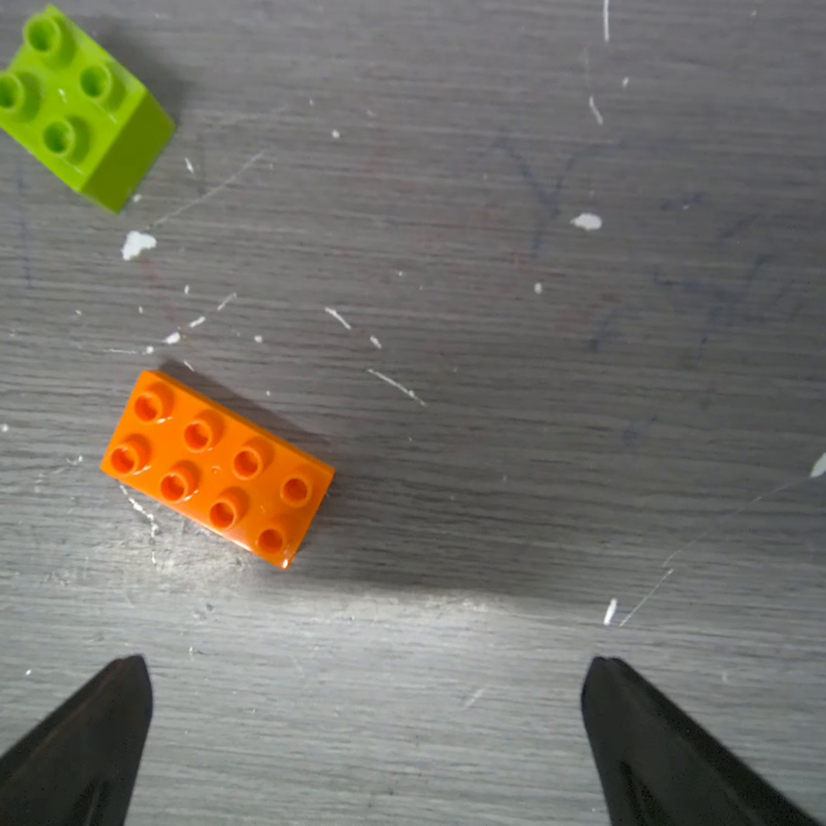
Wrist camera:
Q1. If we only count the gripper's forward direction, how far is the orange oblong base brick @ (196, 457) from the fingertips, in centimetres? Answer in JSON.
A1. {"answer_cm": 5.2}

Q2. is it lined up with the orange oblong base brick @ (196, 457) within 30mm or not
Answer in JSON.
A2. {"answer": false}

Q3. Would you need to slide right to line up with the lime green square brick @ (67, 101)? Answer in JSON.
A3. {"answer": false}

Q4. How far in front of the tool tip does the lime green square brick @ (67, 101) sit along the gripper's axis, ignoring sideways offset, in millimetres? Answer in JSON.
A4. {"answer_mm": 75}

